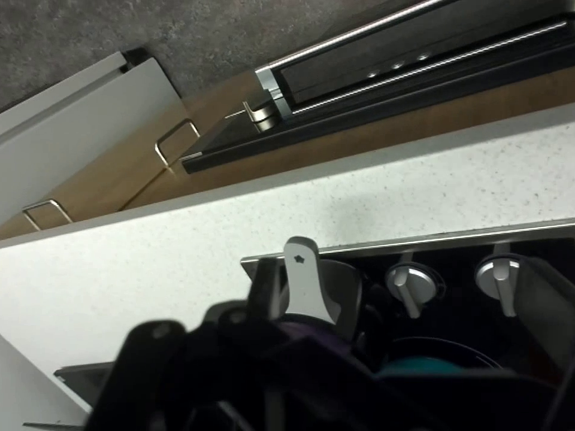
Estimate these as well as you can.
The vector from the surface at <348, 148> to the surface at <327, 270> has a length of 13.6 cm.
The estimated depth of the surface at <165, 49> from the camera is 140.3 cm.
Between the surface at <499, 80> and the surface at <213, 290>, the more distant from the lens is the surface at <213, 290>.
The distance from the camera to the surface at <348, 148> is 43.2 cm.
